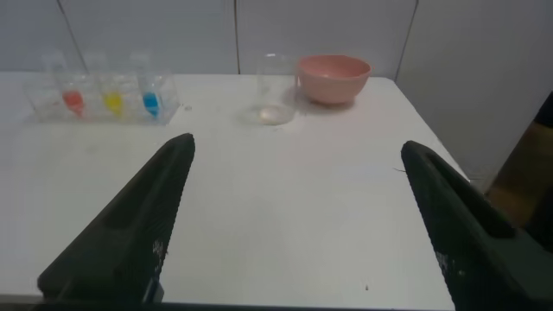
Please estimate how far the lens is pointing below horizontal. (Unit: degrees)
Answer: 37
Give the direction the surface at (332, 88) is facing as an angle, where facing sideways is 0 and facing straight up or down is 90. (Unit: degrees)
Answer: 19
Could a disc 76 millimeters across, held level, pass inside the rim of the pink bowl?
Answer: Yes.
